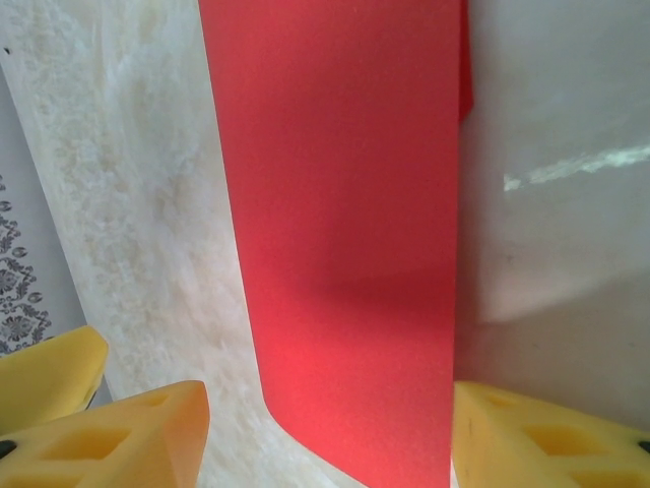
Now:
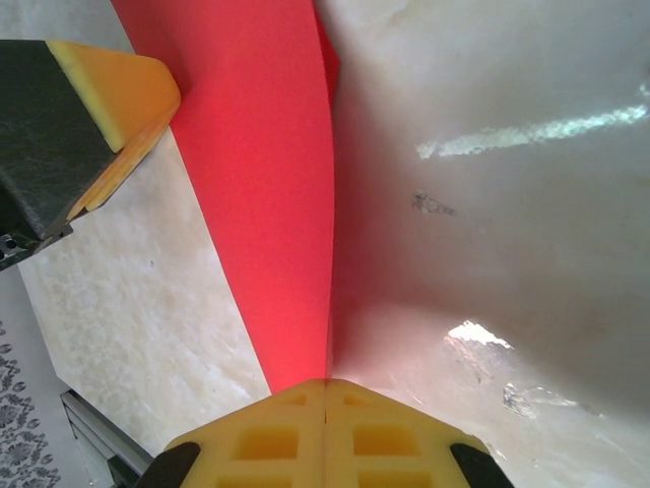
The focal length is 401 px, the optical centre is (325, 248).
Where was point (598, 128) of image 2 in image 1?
out of view
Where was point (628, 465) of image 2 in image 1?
out of view
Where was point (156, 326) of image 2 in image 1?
[275, 438]
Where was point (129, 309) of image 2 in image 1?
[232, 409]
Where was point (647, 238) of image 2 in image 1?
out of view
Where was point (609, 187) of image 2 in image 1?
out of view
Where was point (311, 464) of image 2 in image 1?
on the gripper
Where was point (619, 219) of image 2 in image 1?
out of view
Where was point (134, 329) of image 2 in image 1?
[239, 435]
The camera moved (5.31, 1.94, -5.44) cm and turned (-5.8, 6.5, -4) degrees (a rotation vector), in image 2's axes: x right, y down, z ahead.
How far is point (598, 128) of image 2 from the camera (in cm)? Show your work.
Same point in image 1: out of view, so can't triangulate
Depth by eye: about 7.2 cm
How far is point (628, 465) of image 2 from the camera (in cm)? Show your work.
Same point in image 1: out of view, so can't triangulate
Depth by eye: about 8.4 cm
